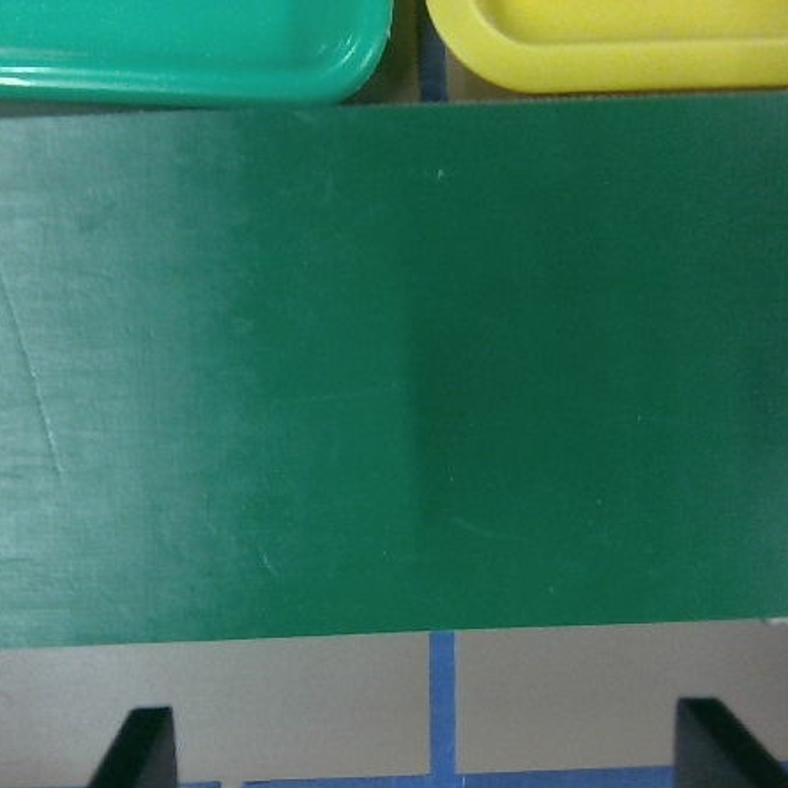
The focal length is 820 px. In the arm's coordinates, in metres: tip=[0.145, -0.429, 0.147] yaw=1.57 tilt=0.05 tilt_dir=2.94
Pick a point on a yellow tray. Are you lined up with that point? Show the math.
Yellow tray: at (529, 45)
Going straight down, the gripper lands at: (397, 602)
Gap right in the image ~ 0.047 m
Gap up in the image ~ 0.171 m
Image right, in the arm's axes = (cos(yaw), sin(yaw)) = (cos(1.57), sin(1.57)) = (0.001, 1.000)
Image up, in the arm's axes = (-sin(yaw), cos(yaw)) = (-1.000, 0.001)
Move = gap right * image right + gap up * image up = 0.047 * (0.001, 1.000) + 0.171 * (-1.000, 0.001) = (-0.171, 0.047) m
Goal = tip + move = (0.145, -0.429) + (-0.171, 0.047) = (-0.026, -0.382) m
Length of the move = sqrt((-0.171)**2 + 0.047**2) = 0.177 m
Lined up (within 0.02 m)? 0.177 >= 0.02, so no
